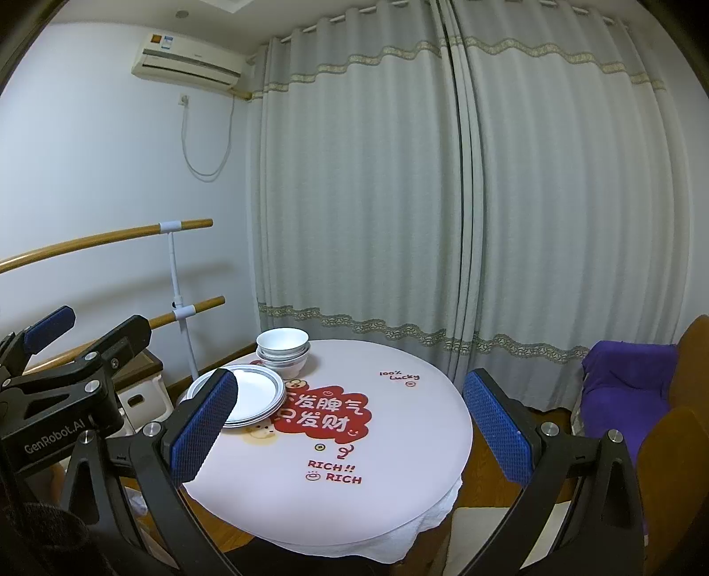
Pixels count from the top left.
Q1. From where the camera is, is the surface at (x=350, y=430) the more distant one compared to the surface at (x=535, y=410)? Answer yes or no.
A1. No.

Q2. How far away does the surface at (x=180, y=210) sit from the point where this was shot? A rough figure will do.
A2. 1.5 meters.

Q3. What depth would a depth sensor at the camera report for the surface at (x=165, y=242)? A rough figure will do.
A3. 1.4 meters.

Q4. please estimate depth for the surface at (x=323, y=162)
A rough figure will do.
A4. 1.5 meters.

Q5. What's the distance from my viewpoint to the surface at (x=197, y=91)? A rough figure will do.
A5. 1.3 meters.

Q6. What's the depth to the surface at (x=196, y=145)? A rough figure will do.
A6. 1.5 meters.

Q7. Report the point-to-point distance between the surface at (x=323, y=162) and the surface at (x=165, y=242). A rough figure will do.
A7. 1.1 meters.

